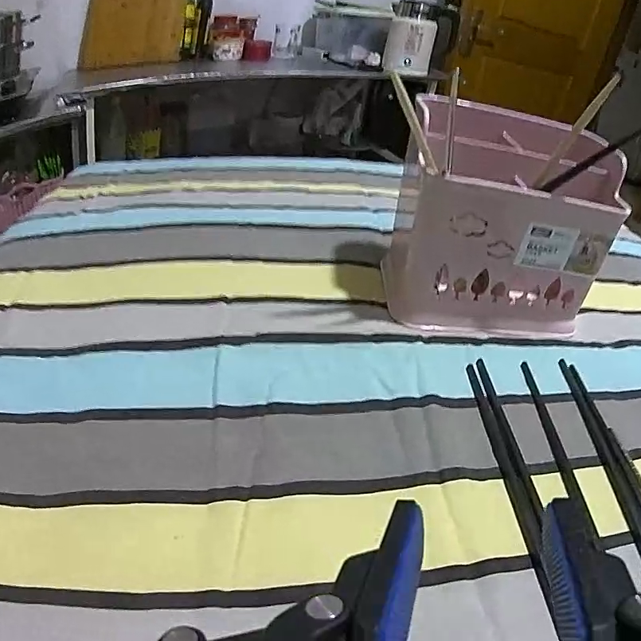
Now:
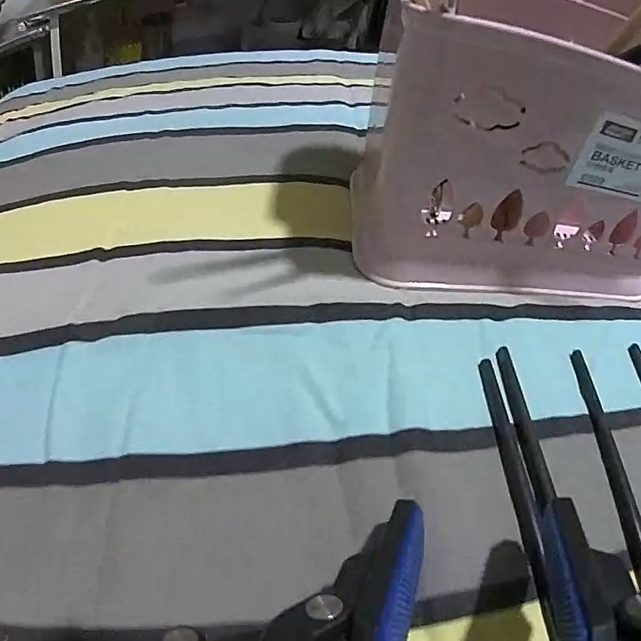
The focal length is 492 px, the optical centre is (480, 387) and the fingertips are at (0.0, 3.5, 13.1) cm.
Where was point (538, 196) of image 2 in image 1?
[497, 272]
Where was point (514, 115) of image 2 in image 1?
[481, 226]
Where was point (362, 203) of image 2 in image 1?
[391, 278]
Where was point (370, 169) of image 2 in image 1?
[396, 258]
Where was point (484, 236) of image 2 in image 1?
[467, 298]
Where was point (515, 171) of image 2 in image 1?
[484, 258]
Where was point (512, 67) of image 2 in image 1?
[479, 201]
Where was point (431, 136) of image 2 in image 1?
[435, 241]
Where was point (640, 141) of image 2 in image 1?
[555, 236]
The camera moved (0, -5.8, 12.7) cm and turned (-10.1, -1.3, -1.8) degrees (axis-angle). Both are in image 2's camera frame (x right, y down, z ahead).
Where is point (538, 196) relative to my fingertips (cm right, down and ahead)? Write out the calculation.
In image 1: (497, 272)
Lens distortion: too large to triangulate
Depth by eye ≈ 17.7 cm
Right of the camera ≈ 2.2 cm
Down from the camera ≈ -7.3 cm
From the fingertips = (right, down, depth) − fingertips = (2.2, -7.3, 17.7) − (0.0, 3.5, 13.1) = (2.2, -10.8, 4.6) cm
Between the fingers? no
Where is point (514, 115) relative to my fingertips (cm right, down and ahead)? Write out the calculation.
In image 1: (481, 226)
Lens distortion: too large to triangulate
Depth by eye ≈ 14.5 cm
Right of the camera ≈ 1.1 cm
Down from the camera ≈ -9.0 cm
From the fingertips = (right, down, depth) − fingertips = (1.1, -9.0, 14.5) − (0.0, 3.5, 13.1) = (1.1, -12.5, 1.4) cm
Between the fingers? no
